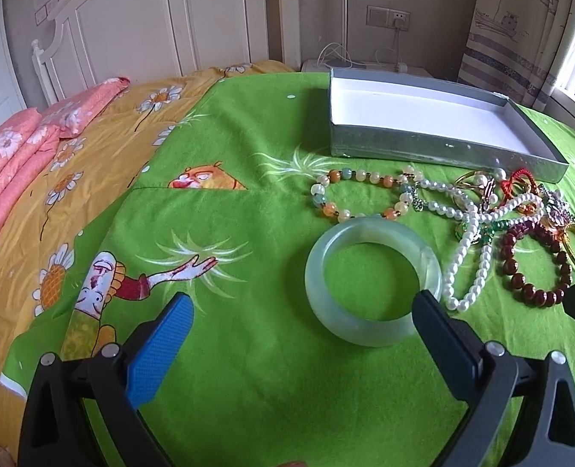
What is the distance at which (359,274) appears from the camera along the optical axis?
154 millimetres

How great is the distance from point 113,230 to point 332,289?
0.603 ft

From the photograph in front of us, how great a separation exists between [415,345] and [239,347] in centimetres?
9.6

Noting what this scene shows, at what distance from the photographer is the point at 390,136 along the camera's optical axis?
7.79 inches

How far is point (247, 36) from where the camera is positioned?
81.5cm

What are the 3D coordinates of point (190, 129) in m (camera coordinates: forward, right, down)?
(0.279, -0.116, -0.121)

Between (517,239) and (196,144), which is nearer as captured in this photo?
(517,239)

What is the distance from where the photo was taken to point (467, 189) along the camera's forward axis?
0.615 ft

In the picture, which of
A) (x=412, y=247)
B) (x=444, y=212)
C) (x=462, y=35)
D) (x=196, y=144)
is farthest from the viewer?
(x=462, y=35)

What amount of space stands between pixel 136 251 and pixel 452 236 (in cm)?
23.2

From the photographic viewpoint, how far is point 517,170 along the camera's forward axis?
18.5 cm

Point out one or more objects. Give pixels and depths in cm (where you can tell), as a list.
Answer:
- empty silver box [440, 151]: 19.9 cm
- white headboard [167, 20]: 73.9 cm
- pale jade bangle [372, 281]

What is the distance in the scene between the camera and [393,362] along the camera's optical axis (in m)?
0.119

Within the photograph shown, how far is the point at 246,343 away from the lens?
134 mm

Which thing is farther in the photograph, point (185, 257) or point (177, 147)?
point (177, 147)

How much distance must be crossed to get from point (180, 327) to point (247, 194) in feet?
0.402

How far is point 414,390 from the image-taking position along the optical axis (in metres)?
0.107

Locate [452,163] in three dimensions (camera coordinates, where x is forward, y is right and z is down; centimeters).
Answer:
(20.4, 15.3, -6.5)
